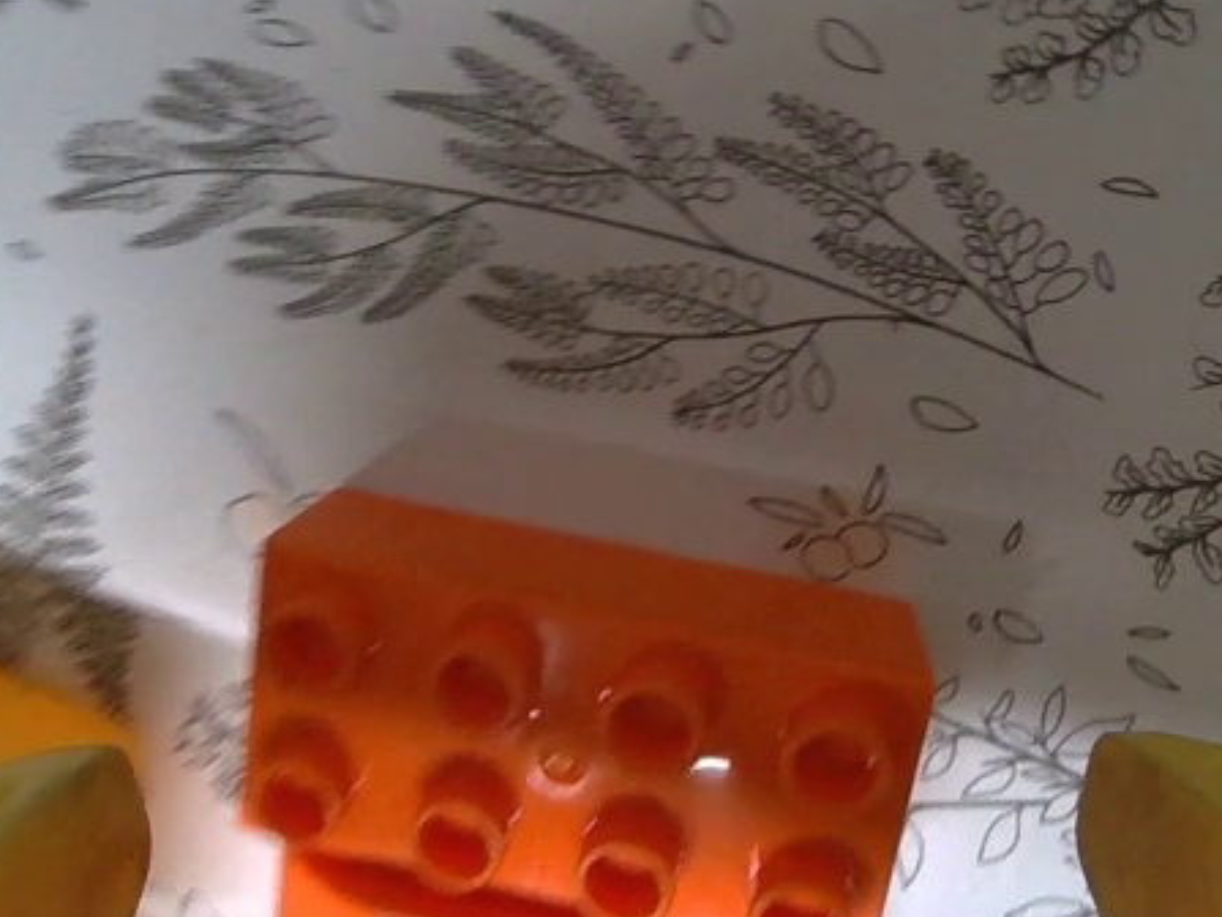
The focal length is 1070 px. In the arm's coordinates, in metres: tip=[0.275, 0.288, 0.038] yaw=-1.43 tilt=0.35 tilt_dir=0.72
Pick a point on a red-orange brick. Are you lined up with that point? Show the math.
Red-orange brick: pixel (593, 754)
Where the gripper would land: (618, 775)
Offset right in the picture ≈ -0.002 m
Offset up in the picture ≈ 0.001 m
Picture right, in the arm's axes = (cos(yaw), sin(yaw)) = (cos(-1.43), sin(-1.43)) = (0.140, -0.990)
Picture up, in the arm's axes = (-sin(yaw), cos(yaw)) = (0.990, 0.140)
Move = offset right × picture right + offset up × picture up = -0.002 × (0.140, -0.990) + 0.001 × (0.990, 0.140) = (0.001, 0.002) m
New position = tip + move = (0.275, 0.288) + (0.001, 0.002) = (0.276, 0.290) m
Length of the move = √(0.001² + 0.002²) = 0.002 m
Lined up (within 0.02 m)? 0.002 < 0.02, so yes
